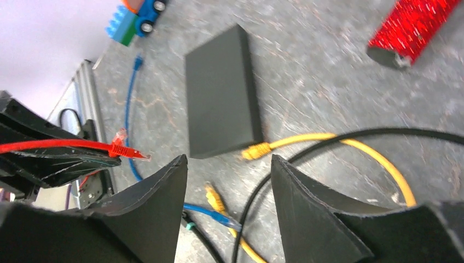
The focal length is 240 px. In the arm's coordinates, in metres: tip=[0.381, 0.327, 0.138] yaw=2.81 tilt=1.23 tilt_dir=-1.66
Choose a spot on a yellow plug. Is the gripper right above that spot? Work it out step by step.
Yellow plug: pixel (256, 150)
Where the gripper would land: (296, 174)
Error right in the picture ≈ -0.039 m
Error up in the picture ≈ 0.028 m
Picture right, in the arm's axes = (cos(yaw), sin(yaw)) = (cos(2.81), sin(2.81)) = (-0.946, 0.326)
Picture up, in the arm's axes = (-sin(yaw), cos(yaw)) = (-0.326, -0.946)
Move = error right * picture right + error up * picture up = -0.039 * (-0.946, 0.326) + 0.028 * (-0.326, -0.946) = (0.028, -0.039) m
Goal = tip + move = (0.381, 0.327) + (0.028, -0.039) = (0.409, 0.288) m
Length of the move = sqrt(0.028^2 + (-0.039)^2) = 0.048 m
Lined up (within 0.02 m)? 0.048 >= 0.02, so no
